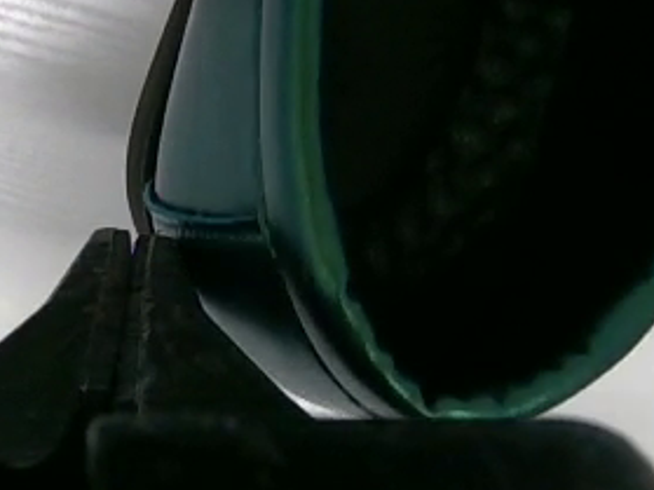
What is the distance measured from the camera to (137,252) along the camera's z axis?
5.09 inches

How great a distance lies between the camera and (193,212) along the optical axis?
0.129m

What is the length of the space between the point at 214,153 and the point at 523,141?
72 mm

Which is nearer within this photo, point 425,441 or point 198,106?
point 425,441

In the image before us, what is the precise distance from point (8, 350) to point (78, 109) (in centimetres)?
17.7

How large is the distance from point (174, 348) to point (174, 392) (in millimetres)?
12

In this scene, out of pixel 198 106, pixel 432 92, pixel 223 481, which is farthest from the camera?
pixel 432 92

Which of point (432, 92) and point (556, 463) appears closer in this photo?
point (556, 463)

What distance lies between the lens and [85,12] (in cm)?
25.3

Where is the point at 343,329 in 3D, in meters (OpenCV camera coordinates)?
(0.002, 0.010, 0.109)

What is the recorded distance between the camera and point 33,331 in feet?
0.320

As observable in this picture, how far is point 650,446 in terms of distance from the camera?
324 millimetres

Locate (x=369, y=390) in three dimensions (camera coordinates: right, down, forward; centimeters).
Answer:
(0.4, 1.7, 11.1)

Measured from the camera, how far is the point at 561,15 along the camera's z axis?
177 mm

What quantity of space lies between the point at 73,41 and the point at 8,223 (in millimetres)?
57

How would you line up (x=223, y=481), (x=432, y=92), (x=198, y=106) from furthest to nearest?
(x=432, y=92) > (x=198, y=106) > (x=223, y=481)

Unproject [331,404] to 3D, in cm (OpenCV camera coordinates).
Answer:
(0.0, 2.1, 12.5)

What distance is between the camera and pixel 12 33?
9.81 inches

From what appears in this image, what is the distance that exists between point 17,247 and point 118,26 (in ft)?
0.234

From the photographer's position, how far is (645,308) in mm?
134

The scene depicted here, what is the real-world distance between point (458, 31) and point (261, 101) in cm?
9.3

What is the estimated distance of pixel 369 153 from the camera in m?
0.187

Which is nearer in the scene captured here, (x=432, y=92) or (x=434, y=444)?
(x=434, y=444)
